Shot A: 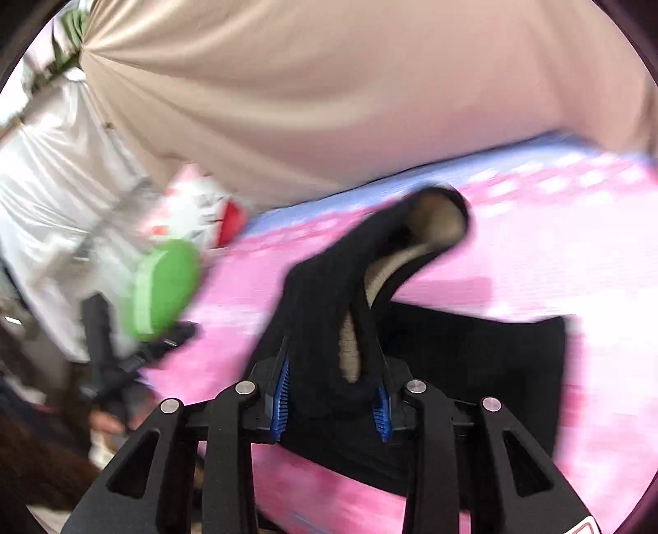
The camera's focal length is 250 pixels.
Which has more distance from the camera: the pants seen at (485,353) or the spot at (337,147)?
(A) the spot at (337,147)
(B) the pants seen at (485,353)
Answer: A
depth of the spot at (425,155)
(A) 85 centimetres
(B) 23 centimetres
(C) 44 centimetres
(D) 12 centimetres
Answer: C
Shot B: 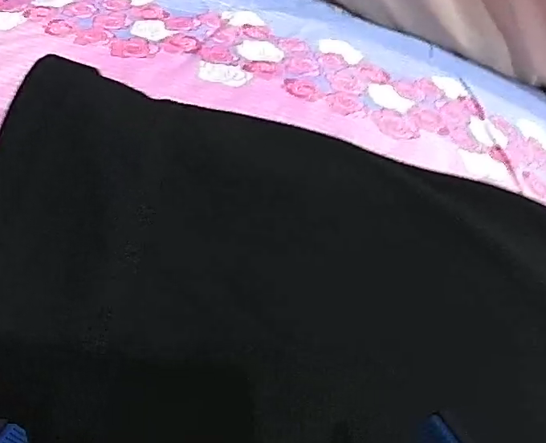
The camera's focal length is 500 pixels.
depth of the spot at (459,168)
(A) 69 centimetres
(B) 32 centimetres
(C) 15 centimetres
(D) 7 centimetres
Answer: B
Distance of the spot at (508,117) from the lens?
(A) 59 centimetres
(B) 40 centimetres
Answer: B
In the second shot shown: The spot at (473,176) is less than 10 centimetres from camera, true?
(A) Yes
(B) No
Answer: B
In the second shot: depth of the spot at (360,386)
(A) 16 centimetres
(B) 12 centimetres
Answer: A
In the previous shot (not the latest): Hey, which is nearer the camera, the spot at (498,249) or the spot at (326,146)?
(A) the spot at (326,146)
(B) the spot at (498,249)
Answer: B
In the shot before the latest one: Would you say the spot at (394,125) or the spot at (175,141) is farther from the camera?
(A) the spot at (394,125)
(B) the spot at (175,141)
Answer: B
